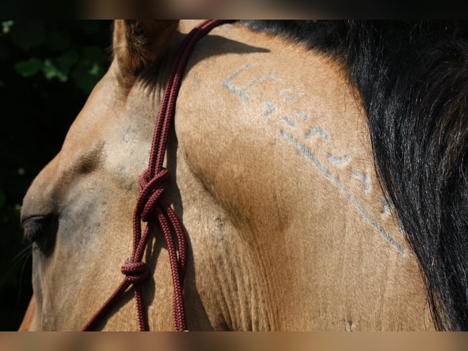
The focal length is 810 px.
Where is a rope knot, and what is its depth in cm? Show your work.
Pixel: (151, 191)
Edge pixels: (141, 218), (162, 167)
Size in pixels = sqrt((162 - 141)^2 + (218 - 167)^2) = 55 px
Actual size ≈ 5.8 cm
Depth = focal length * actual size / size in pixels = 810 * 5.8 / 55 = 85.4 cm
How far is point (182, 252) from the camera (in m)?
0.848
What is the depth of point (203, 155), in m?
0.844
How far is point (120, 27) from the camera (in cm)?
89.6
